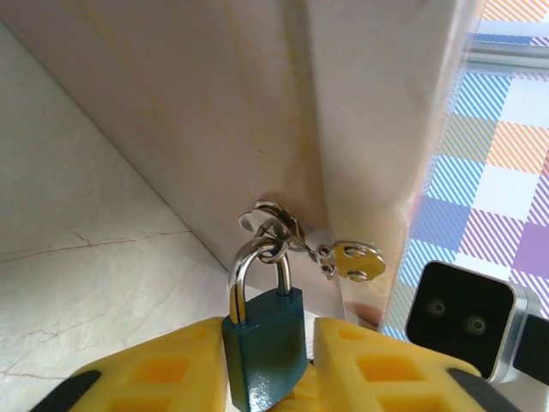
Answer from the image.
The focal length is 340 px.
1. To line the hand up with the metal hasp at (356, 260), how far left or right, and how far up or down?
right 2.1 cm and up 2.4 cm
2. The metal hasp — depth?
approximately 8.3 cm
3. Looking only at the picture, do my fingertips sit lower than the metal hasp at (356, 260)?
yes
